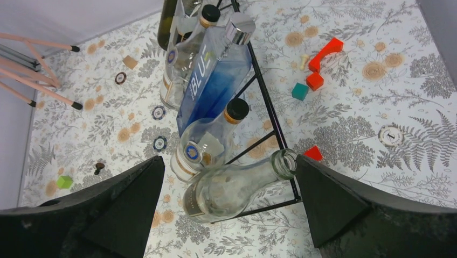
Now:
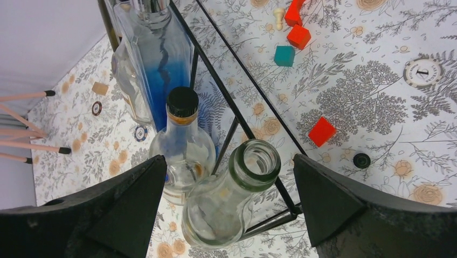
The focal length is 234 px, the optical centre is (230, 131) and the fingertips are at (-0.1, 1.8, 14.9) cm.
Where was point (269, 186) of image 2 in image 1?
[291, 178]
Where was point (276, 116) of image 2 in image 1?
[281, 134]
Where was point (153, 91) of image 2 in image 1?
[206, 91]
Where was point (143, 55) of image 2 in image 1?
[216, 67]
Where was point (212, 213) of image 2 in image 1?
[231, 189]
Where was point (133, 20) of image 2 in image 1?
[220, 43]
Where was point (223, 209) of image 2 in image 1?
[244, 187]
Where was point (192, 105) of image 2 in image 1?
[244, 113]
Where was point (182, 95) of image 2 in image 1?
[241, 105]
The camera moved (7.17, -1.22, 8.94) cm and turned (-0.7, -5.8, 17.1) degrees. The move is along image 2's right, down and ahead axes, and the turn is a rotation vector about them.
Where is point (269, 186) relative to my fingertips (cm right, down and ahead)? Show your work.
Same point in image 1: (291, 178)
Lens distortion: small
Without the rotation = (291, 178) rotated by (0.7, 5.8, -17.1) degrees = (328, 152)
Disparity in x = 328 − 269 = 59 px
Pixels from centre = 328 − 230 = 98 px
Depth = (focal length × move right − pixels from centre × move ahead) / disparity = (234 × 7.17 − 98 × 8.94) / 59 = (1677.78 − 876.12) / 59 = 801.66 / 59 = 13.6 cm
Right of the camera = (x − centre x) × depth / focal length = (269 − 230) × 13.6 / 234 = 2.3 cm
Down from the camera = (y − centre y) × depth / focal length = (186 − 131) × 13.6 / 234 = 3.2 cm
Offset = (right, down, depth) − fingertips = (2.3, 3.2, 13.6) − (-0.1, 1.8, 14.9) = (2.4, 1.4, -1.3) cm
Between the fingers? maybe
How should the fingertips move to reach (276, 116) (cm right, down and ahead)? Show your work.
Same point in image 1: (281, 134)
Lens distortion: small
Without the rotation = (281, 134) rotated by (0.7, 5.8, -17.1) degrees = (304, 112)
Disparity in x = 304 − 276 = 28 px
Pixels from centre = 304 − 230 = 74 px
Depth = (focal length × move right − pixels from centre × move ahead) / disparity = (234 × 7.17 − 74 × 8.94) / 28 = (1677.78 − 661.56) / 28 = 1016.22 / 28 = 36.3 cm
Right of the camera = (x − centre x) × depth / focal length = (276 − 230) × 36.3 / 234 = 7.1 cm
Down from the camera = (y − centre y) × depth / focal length = (116 − 131) × 36.3 / 234 = -2.3 cm
Offset = (right, down, depth) − fingertips = (7.1, -2.3, 36.3) − (-0.1, 1.8, 14.9) = (7.2, -4.1, 21.4) cm
Between the fingers? no
